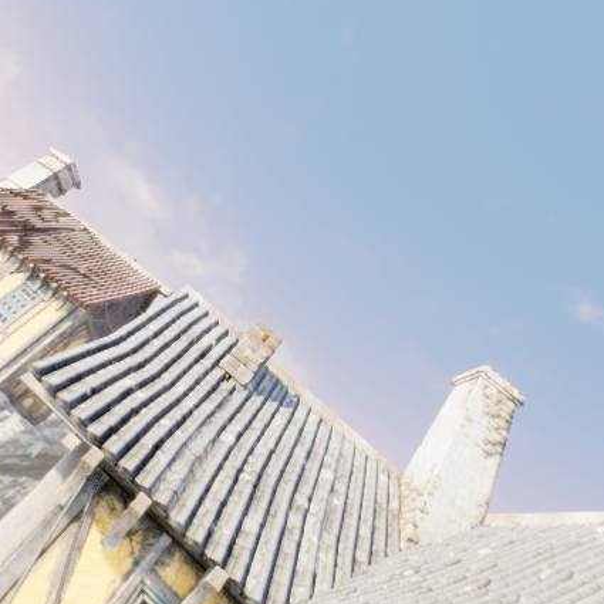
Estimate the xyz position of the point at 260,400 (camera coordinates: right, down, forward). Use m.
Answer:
(-0.68, 1.51, 7.29)

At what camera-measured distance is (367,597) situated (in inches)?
192

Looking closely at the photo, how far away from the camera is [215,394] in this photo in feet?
21.9

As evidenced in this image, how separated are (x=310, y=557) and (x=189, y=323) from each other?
376cm

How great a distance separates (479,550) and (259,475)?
2.65m

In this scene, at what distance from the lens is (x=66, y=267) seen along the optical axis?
14.1m

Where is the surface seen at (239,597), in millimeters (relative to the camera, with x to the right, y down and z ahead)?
(-674, 3009, 4964)

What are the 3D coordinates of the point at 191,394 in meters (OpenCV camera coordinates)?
(-1.55, 1.25, 6.29)

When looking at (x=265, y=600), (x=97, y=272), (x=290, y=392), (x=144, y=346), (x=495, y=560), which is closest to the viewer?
(x=265, y=600)

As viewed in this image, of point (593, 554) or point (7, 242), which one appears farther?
point (7, 242)

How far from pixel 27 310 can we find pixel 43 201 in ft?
20.8

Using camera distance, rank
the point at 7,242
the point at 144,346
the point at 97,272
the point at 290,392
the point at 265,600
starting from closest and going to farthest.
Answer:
the point at 265,600, the point at 144,346, the point at 290,392, the point at 7,242, the point at 97,272

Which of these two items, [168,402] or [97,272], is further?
[97,272]

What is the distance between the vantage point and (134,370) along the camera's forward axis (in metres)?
5.79

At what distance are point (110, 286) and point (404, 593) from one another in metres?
12.7

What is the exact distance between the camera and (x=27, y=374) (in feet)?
15.5

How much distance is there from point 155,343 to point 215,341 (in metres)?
1.26

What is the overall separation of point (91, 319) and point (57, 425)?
116ft

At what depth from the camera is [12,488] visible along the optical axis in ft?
132

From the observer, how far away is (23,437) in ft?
135

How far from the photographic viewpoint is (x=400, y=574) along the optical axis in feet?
18.1

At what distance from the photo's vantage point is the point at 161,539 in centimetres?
490

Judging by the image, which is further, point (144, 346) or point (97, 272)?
point (97, 272)
